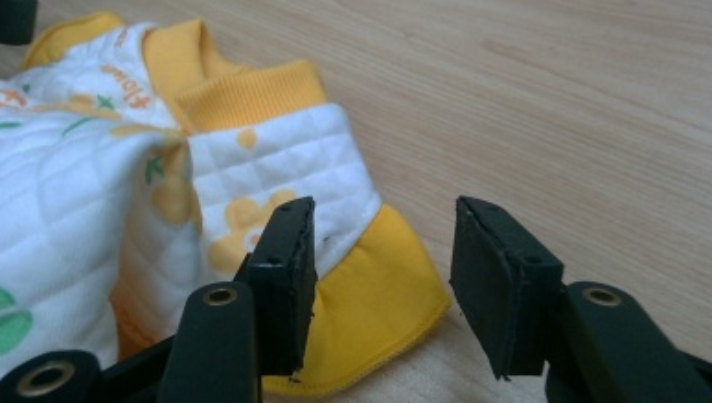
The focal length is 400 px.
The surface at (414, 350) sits 116mm from the camera.
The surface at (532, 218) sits 135mm from the camera.
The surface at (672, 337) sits 111mm from the camera.
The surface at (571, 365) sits 63mm from the camera.
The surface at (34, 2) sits 174mm from the camera.
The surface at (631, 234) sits 128mm from the camera.
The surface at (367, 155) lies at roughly 157mm from the camera.
